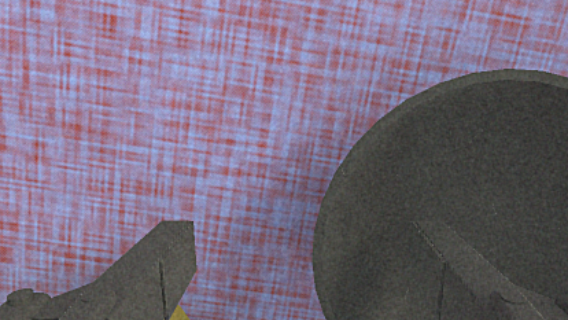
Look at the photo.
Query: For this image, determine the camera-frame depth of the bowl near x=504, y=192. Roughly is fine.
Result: About 14 cm.
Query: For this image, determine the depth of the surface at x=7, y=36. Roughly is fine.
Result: About 13 cm.
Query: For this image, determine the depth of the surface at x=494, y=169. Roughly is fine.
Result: About 13 cm.
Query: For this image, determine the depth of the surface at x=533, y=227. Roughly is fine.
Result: About 14 cm.
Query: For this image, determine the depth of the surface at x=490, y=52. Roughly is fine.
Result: About 13 cm.
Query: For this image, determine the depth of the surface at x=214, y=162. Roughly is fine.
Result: About 14 cm.
